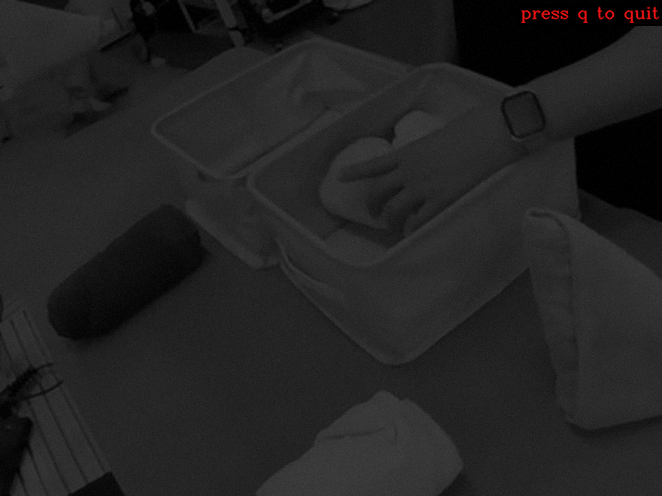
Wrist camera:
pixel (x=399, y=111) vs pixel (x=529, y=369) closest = pixel (x=529, y=369)
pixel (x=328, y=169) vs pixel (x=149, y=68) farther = pixel (x=149, y=68)
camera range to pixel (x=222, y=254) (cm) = 82
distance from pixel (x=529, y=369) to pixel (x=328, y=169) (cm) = 31
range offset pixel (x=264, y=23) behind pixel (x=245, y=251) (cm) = 239
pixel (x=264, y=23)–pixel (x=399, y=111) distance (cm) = 264
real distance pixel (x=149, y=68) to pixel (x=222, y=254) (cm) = 311
